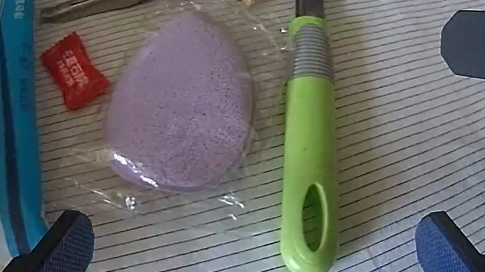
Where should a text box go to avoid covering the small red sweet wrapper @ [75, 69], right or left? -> right
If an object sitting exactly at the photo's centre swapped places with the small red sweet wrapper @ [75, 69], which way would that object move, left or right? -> left
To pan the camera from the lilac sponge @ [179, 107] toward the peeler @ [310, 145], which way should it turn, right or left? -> right
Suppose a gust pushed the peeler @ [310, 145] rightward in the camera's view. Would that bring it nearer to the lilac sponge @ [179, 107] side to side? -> no
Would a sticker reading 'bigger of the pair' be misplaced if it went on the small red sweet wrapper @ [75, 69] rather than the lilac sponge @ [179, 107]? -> yes
